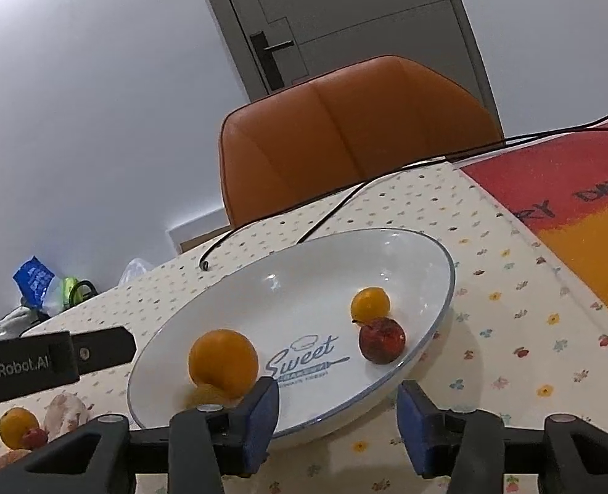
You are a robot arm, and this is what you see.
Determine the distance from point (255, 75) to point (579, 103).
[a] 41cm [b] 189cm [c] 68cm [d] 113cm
d
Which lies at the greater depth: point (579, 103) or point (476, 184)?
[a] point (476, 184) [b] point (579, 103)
b
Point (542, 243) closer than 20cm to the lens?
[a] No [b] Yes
a
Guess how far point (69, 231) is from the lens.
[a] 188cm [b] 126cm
a
